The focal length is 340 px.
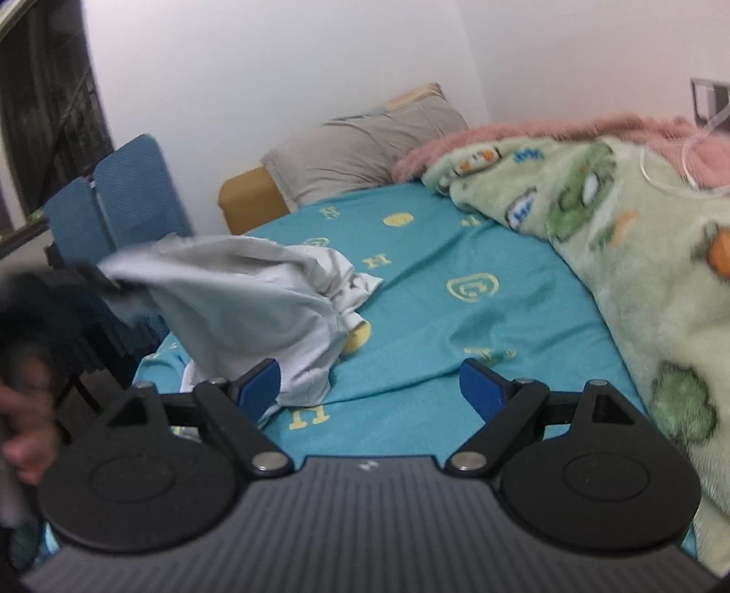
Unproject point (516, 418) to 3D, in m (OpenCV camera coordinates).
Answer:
(0.037, 0.034, 0.075)

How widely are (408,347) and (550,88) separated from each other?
90.2 centimetres

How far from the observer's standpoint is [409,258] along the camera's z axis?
56.8 centimetres

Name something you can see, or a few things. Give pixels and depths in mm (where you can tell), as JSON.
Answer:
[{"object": "teal bedsheet", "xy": [456, 319], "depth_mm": 365}, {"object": "white shirt", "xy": [237, 292]}]

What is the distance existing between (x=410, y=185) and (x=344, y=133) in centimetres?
29.4

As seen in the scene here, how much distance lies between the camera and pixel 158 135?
110.3 centimetres

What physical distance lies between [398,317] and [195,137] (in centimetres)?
118.7

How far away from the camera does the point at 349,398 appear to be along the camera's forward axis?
1.053 feet

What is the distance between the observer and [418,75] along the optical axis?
44.44 inches

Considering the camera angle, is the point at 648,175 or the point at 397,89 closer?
the point at 648,175

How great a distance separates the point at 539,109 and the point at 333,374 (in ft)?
3.320

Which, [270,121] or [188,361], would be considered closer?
[188,361]

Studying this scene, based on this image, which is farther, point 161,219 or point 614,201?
point 161,219

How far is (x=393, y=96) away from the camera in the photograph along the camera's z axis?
115.5 centimetres

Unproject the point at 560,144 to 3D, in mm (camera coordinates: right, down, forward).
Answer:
(373, -272, 552)

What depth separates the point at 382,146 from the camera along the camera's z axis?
102.9cm

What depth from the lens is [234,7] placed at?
0.920 m

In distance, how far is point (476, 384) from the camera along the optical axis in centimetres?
12.3
